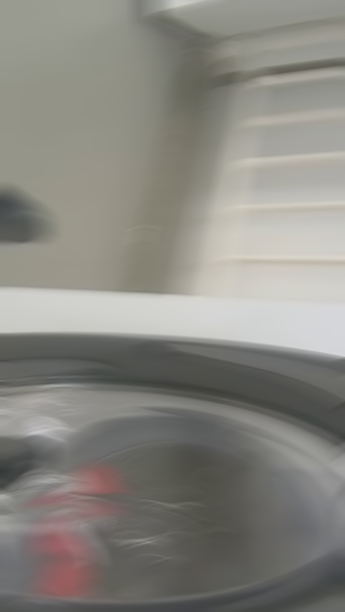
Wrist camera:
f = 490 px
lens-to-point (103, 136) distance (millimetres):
1246
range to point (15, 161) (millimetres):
919
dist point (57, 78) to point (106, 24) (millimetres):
317
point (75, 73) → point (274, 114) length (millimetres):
678
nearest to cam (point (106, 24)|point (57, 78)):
point (57, 78)
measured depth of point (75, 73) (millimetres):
1120
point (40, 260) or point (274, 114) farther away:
point (274, 114)
